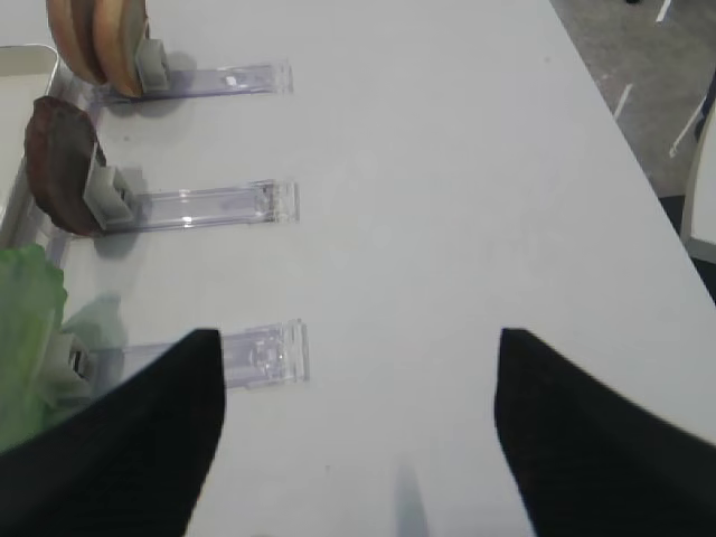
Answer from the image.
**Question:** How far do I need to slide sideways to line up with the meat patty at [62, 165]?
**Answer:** 18.2 centimeters left

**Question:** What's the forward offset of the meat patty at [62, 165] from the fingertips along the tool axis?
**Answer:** 23.0 centimeters

